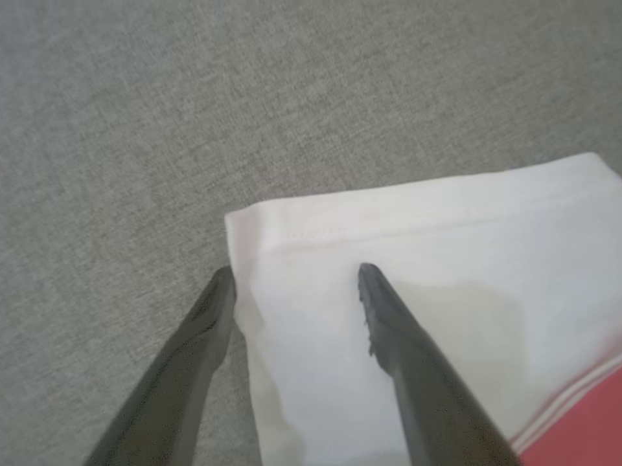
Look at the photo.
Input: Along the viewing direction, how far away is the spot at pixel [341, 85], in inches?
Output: The depth is 4.3 in.
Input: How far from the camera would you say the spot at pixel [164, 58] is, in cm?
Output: I'd estimate 10.3 cm.
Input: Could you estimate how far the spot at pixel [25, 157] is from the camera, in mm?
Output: The depth is 97 mm.
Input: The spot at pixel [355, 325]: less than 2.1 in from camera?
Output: Nope.
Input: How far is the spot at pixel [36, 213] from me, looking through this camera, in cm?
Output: Roughly 9.6 cm from the viewpoint.
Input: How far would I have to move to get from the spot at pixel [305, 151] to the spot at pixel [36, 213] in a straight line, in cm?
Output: They're about 9.0 cm apart.
